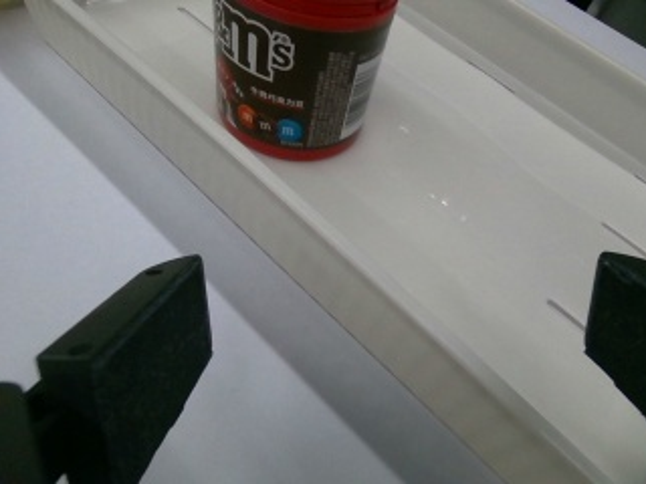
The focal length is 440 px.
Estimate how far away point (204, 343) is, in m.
0.089
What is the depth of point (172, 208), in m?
0.160
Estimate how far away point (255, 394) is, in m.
0.131
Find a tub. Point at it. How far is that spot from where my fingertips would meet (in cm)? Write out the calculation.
Where the fingertips would meet: pixel (395, 275), depth ≈ 11.2 cm
Tub: pixel (301, 77), depth ≈ 15.0 cm
Ahead = object depth − fingertip depth = 15.0 − 11.2 = 3.8 cm
Right of the fingertips ≈ -2.9 cm
Down from the fingertips ≈ -6.5 cm
Distance = √(ahead² + right² + down²) = √(3.8² + (-2.9)² + (-6.5)²) = 8.1 cm
